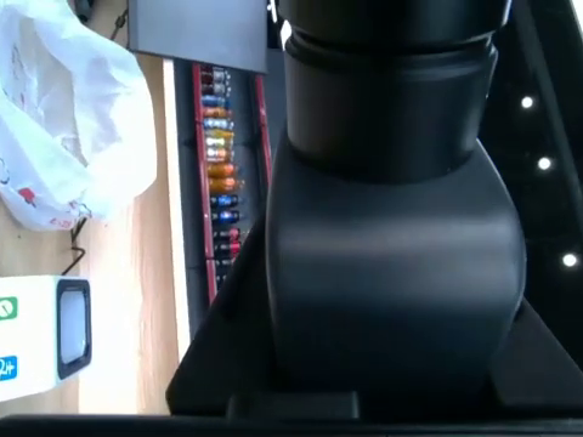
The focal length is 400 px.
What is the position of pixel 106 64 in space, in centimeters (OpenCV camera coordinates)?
(-27.8, -23.3, 63.0)

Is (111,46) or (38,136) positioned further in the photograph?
(111,46)

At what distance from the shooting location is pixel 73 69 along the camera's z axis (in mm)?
622

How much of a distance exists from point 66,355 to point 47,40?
416 mm

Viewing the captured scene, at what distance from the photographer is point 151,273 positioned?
785 mm

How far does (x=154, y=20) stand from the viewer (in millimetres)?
807

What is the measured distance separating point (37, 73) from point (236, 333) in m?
0.62

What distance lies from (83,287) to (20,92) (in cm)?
26.1

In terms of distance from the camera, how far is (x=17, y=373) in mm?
334

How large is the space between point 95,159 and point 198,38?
15.17 inches

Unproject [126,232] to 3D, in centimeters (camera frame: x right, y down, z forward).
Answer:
(-31.2, 2.7, 79.6)

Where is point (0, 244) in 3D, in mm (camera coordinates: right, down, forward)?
(-286, 26, 422)

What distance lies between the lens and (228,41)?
0.89 m

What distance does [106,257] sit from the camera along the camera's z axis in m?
0.77

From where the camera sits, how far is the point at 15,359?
1.099ft

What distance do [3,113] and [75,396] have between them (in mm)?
507

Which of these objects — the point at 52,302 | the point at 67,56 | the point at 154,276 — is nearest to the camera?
the point at 52,302

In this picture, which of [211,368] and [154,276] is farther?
[154,276]

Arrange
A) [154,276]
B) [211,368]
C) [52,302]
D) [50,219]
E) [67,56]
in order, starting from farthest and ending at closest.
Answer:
[154,276], [67,56], [50,219], [52,302], [211,368]

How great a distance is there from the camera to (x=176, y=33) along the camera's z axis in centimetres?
82.7

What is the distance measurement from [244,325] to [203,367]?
11 mm

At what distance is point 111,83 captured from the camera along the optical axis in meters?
0.65

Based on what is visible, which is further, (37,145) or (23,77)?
(23,77)
